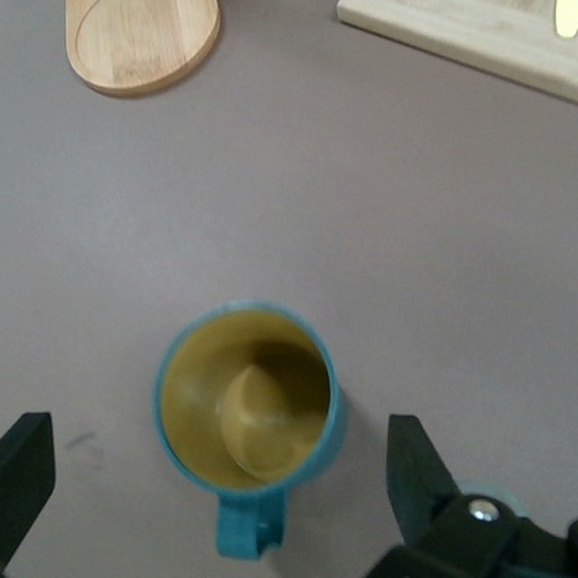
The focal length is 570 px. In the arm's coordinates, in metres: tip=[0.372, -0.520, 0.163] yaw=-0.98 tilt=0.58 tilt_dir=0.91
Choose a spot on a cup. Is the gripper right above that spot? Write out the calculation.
Cup: at (249, 410)
Going straight down, the gripper lands at: (304, 478)
Offset right in the image ≈ -0.029 m
Offset up in the image ≈ 0.038 m
Image right, in the arm's axes = (cos(yaw), sin(yaw)) = (cos(-0.98), sin(-0.98)) = (0.557, -0.830)
Image up, in the arm's axes = (-sin(yaw), cos(yaw)) = (0.830, 0.557)
Move = offset right × image right + offset up × image up = -0.029 × (0.557, -0.830) + 0.038 × (0.830, 0.557) = (0.015, 0.045) m
Target = tip + move = (0.372, -0.520) + (0.015, 0.045) = (0.387, -0.475) m
Length of the move = √(0.015² + 0.045²) = 0.047 m
Lined up (within 0.02 m)? 0.047 ≥ 0.02, so no
